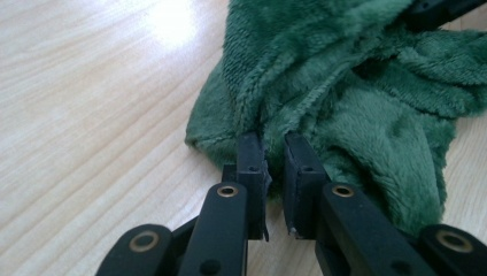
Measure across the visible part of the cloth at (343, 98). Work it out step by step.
Real size: about 12.1 cm
Edge pixels: (221, 56), (453, 136)
Apparent size = sqrt((453 - 221)^2 + (136 - 56)^2) = 245 px
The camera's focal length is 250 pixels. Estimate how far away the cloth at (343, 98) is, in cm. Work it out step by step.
Distance from the camera = focal length * real size / apparent size = 250 * 12.1 / 245 = 12.3 cm
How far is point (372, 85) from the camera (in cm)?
13.5
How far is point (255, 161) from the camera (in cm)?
8.2
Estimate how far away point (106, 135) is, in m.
0.138
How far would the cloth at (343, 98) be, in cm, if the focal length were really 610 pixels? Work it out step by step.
Distance from the camera = focal length * real size / apparent size = 610 * 12.1 / 245 = 30.1 cm
